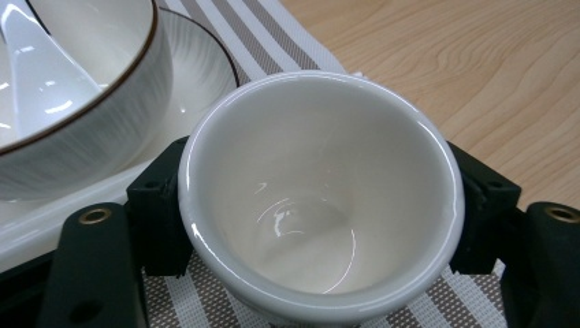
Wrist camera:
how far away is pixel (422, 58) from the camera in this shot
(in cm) Approx. 21.4 centimetres
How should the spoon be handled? Gently, to avoid chipping it
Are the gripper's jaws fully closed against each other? No, they're apart
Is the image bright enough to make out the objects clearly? Yes, it's well lit
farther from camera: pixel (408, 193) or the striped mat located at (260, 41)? The striped mat located at (260, 41)
